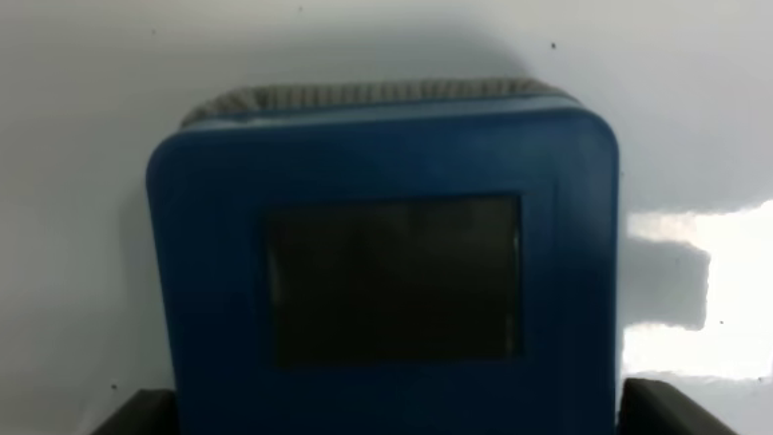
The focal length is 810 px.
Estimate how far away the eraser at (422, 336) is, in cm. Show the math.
Actual size ≈ 5.1 cm
Opposite edges: (169, 336), (614, 336)
Size in pixels = 614 - 169 = 445 px
Depth = focal length × actual size / size in pixels = 810 × 5.1 / 445 = 9.3 cm
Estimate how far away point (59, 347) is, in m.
0.12
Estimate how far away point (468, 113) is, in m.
0.09
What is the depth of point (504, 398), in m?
0.10
